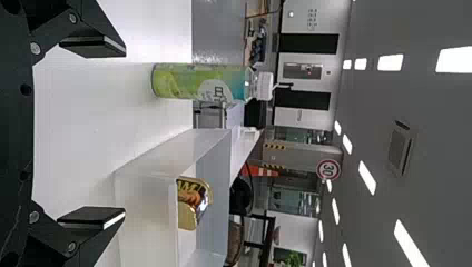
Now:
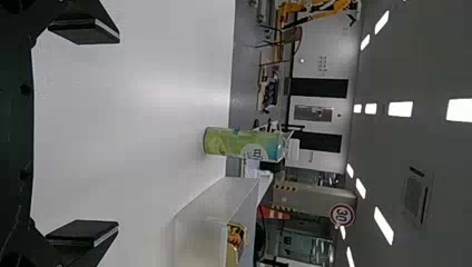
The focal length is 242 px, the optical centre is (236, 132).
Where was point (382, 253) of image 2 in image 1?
[365, 202]
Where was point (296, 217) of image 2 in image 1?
[285, 174]
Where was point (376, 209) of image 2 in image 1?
[361, 163]
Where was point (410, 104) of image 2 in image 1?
[400, 57]
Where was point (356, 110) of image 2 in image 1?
[346, 66]
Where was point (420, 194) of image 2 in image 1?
[403, 146]
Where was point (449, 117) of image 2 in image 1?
[438, 68]
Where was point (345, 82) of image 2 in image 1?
[335, 37]
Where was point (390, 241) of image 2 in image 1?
[372, 192]
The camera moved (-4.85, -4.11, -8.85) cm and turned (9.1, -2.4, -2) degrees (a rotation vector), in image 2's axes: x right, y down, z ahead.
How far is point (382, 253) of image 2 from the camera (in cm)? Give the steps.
In image 1: (365, 202)
Lens distortion: small
Without the rotation = (365, 202) rotated by (-9.1, 2.4, 2) degrees = (384, 254)
Disparity in x = 384 - 382 = 2 px, too small to triangulate
Depth by eye ≈ 458.0 cm
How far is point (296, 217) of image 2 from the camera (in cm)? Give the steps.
In image 1: (285, 174)
Lens distortion: small
Without the rotation = (285, 174) rotated by (-9.1, 2.4, 2) degrees = (296, 218)
Disparity in y = 218 - 217 = 1 px, too small to triangulate
Depth by eye ≈ 858.1 cm
